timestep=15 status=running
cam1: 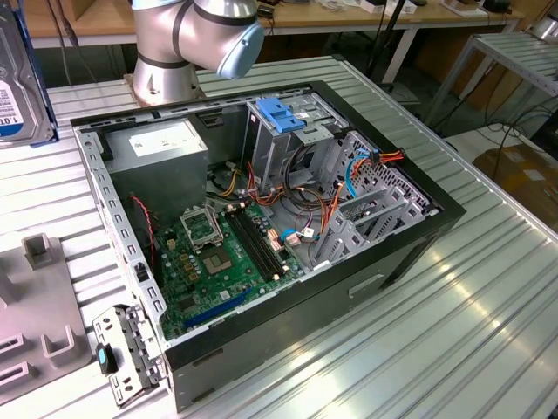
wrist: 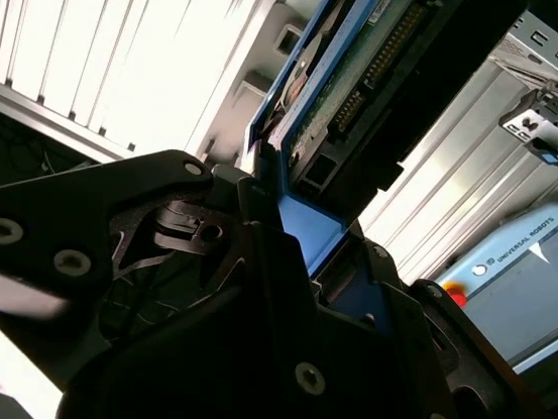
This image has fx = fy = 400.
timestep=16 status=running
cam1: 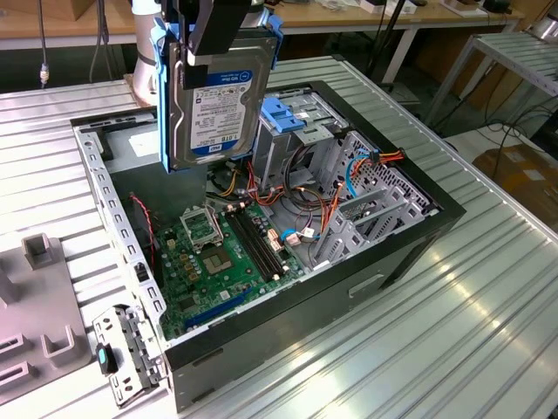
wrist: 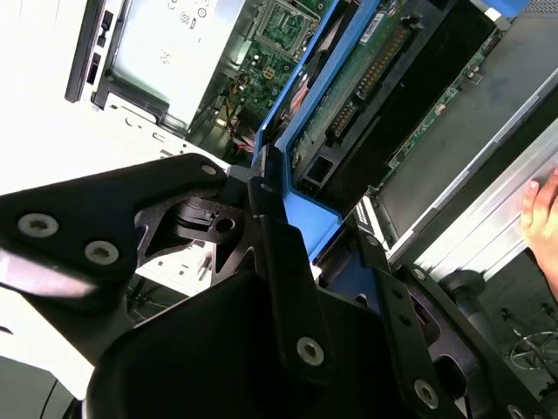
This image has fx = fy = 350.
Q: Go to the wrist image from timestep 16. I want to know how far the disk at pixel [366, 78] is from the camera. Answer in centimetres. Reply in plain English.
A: From where the picture was taken, the disk at pixel [366, 78] is about 11.8 cm away.
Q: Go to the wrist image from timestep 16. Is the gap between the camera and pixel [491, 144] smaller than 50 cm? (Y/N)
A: Y.
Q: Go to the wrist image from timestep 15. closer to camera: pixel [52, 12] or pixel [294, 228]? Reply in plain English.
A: For pixel [52, 12] versus pixel [294, 228], closer to the camera is pixel [294, 228].
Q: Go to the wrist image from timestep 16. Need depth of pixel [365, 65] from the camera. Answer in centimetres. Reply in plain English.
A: The estimated depth of pixel [365, 65] from the camera is 11.9 cm.
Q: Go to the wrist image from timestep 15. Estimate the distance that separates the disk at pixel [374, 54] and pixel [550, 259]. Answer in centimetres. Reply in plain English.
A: Straight-line distance, the disk at pixel [374, 54] to pixel [550, 259]: 52.6 cm.
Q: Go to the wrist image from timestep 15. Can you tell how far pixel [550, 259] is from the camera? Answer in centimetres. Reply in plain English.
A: As far as I can tell, pixel [550, 259] is 52.1 cm from the camera.
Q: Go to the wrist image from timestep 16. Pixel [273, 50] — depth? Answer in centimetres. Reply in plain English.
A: The distance between the camera and pixel [273, 50] comes out to 40.1 cm.
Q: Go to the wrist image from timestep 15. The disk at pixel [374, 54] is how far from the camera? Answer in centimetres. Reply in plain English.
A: The photo places the disk at pixel [374, 54] at a depth of 11.9 cm.
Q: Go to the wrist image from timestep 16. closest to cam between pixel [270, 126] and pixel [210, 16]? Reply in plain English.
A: Of pixel [270, 126] and pixel [210, 16], the lower depth value goes to pixel [270, 126].
